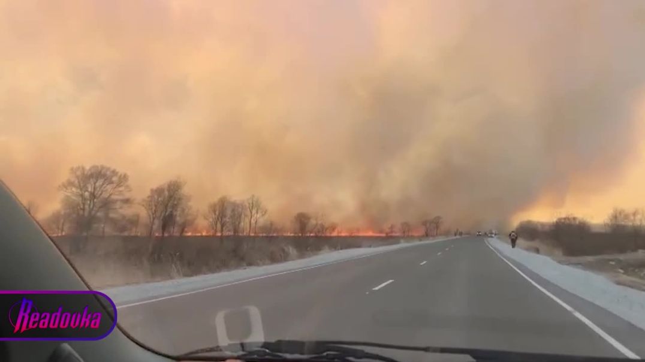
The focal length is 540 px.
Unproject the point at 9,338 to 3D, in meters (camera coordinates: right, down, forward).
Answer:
(-1.48, 0.75, 2.58)

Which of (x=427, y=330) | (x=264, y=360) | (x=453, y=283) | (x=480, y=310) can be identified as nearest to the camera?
(x=264, y=360)

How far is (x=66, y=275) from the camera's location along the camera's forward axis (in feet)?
10.1

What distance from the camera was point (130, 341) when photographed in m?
3.52

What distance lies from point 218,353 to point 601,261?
44268mm

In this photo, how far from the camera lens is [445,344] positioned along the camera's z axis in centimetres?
686

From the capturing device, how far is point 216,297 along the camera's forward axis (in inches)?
483

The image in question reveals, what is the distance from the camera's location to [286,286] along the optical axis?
15.2m

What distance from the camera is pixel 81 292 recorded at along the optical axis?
314cm

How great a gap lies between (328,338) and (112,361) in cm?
469

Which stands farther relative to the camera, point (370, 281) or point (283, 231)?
point (283, 231)

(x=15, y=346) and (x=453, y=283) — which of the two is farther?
(x=453, y=283)

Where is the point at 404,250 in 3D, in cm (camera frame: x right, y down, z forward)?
(679, 576, 4475)

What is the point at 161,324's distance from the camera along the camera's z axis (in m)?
8.41

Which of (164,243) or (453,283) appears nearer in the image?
(453,283)

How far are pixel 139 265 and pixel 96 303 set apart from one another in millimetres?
17035

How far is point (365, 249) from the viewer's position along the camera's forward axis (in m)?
53.1

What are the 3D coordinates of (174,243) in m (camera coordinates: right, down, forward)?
(-6.25, 2.65, 22.98)

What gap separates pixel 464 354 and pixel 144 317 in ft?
20.7

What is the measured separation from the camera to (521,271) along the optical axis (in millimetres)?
22484

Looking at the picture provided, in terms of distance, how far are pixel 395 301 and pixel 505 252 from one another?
3505 cm

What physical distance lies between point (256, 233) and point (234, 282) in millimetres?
23658

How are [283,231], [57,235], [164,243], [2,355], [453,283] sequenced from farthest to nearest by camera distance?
1. [283,231]
2. [164,243]
3. [453,283]
4. [57,235]
5. [2,355]
